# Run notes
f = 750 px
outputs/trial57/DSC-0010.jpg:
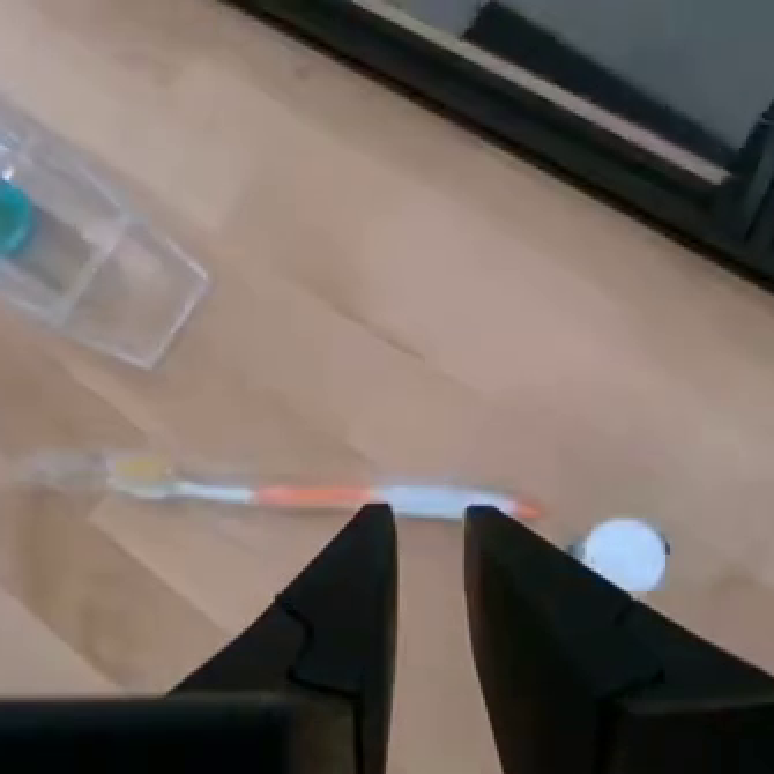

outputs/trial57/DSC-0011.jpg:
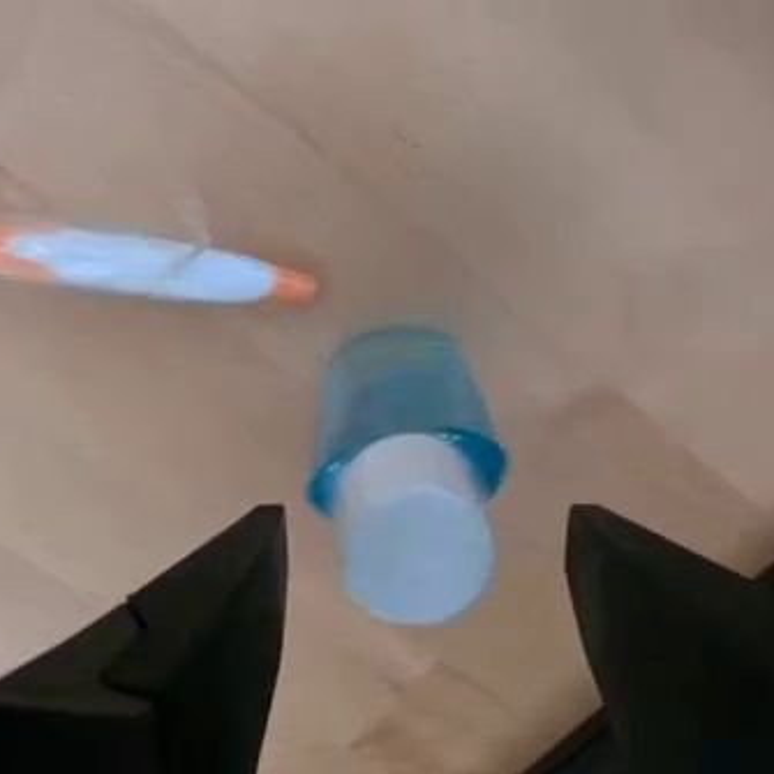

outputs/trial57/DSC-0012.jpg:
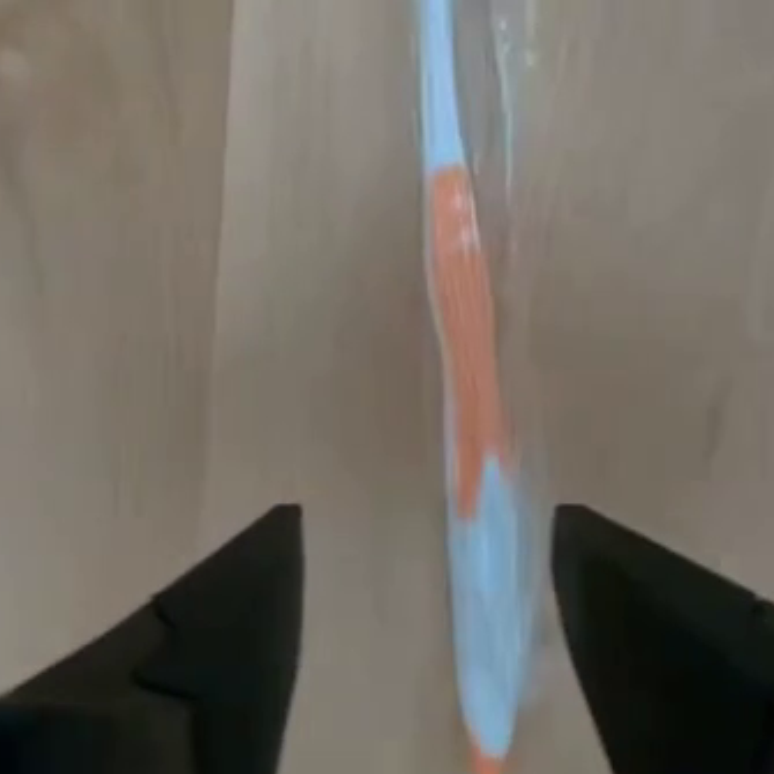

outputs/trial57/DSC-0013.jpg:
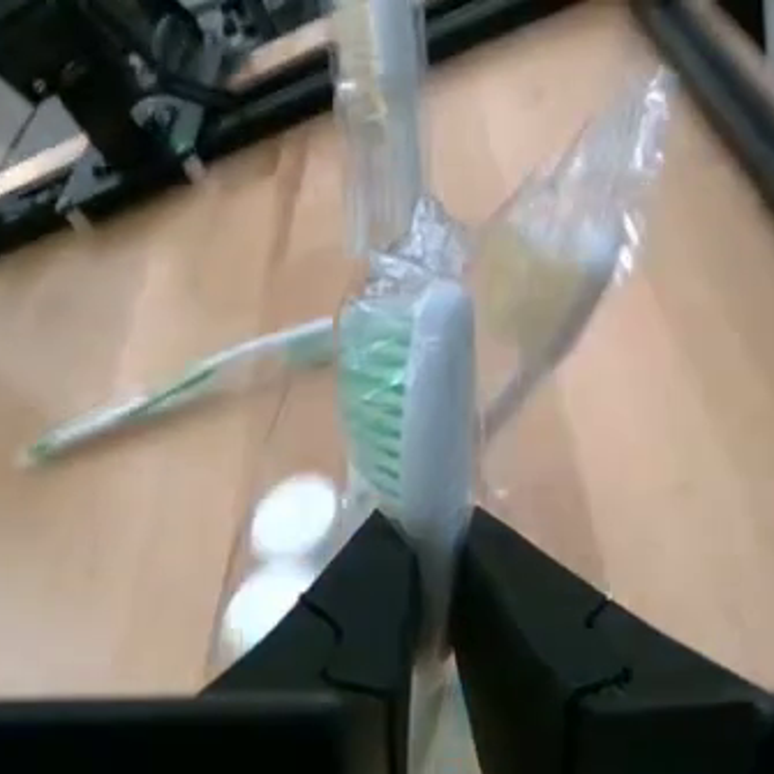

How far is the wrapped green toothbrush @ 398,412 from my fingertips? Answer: Something like 0.023 metres.
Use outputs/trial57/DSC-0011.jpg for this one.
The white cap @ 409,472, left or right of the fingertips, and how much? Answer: My estimate is 0.004 metres to the left.
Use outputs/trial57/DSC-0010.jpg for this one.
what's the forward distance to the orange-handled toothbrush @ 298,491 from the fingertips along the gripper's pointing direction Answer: About 0.190 metres.
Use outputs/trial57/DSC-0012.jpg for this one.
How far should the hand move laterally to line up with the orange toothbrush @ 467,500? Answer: That's 0.009 metres to the right.
